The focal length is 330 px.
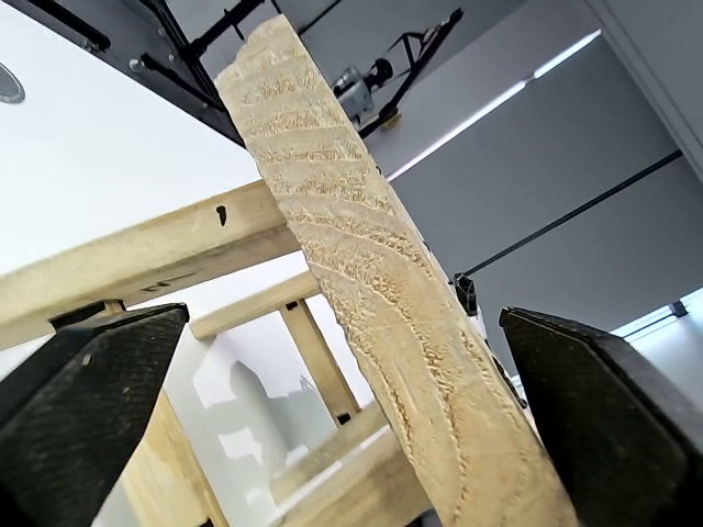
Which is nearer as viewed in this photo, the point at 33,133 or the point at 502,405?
the point at 502,405

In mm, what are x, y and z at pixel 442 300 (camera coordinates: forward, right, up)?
(80, 22, -3)

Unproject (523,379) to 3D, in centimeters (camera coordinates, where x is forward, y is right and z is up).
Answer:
(8.1, 4.2, -2.2)

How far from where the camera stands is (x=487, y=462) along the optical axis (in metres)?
0.07

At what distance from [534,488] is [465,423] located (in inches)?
0.69

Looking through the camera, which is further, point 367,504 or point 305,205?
point 367,504

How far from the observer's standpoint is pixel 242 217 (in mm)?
110

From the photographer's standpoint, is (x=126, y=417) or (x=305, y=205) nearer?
(x=126, y=417)

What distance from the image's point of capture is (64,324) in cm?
11.9

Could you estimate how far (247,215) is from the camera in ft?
0.36

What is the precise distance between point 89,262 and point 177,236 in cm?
3.1

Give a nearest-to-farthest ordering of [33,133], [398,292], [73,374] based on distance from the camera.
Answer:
[73,374] → [398,292] → [33,133]

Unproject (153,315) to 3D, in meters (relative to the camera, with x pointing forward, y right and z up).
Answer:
(0.083, -0.049, -0.007)

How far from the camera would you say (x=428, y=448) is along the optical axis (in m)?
0.07

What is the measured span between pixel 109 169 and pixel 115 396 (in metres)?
0.35

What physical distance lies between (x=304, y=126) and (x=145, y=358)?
0.08 m

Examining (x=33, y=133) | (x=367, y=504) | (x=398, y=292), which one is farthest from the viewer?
(x=33, y=133)

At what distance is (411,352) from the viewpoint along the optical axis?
7.9 cm

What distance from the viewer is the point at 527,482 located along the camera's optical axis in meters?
0.07

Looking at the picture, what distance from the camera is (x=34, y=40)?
31.6 cm

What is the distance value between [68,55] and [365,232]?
465 millimetres

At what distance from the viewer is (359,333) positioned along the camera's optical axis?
8.3cm
